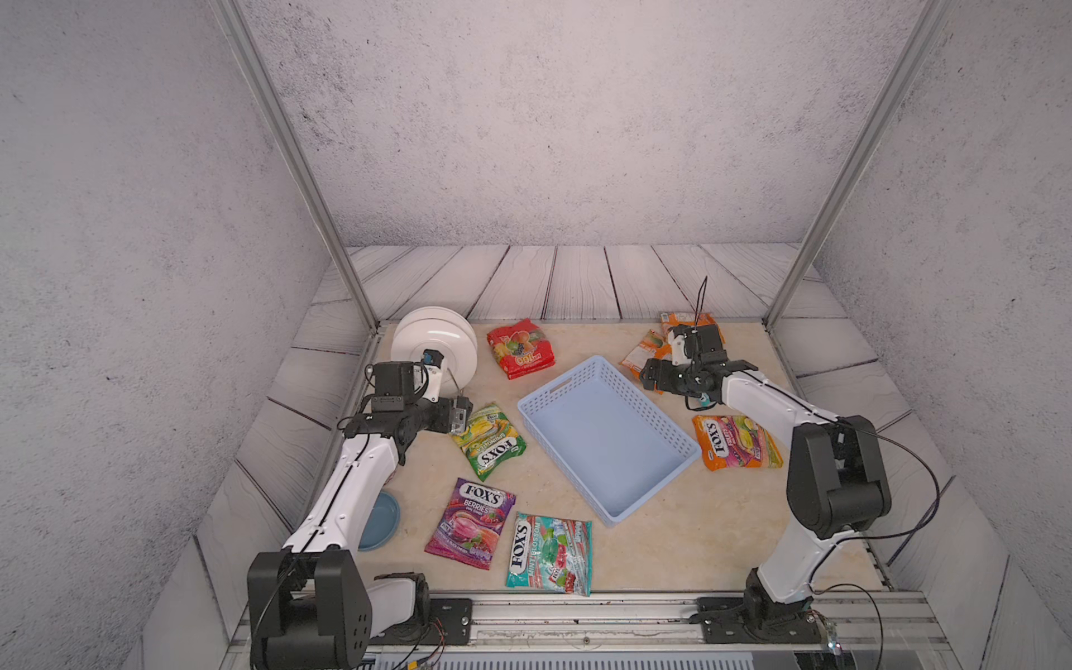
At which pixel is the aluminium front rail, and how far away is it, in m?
(615, 624), 0.755 m
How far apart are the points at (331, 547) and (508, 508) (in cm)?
47.8
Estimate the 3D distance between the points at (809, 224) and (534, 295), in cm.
71.4
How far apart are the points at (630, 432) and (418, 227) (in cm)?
72.2
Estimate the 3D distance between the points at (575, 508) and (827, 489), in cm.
50.4
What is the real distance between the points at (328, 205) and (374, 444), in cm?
69.6
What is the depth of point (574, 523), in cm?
84.6
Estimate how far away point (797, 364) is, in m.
1.183
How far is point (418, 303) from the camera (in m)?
1.221
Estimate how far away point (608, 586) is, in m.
0.785
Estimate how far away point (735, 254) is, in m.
1.099
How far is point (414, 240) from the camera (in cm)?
106.5
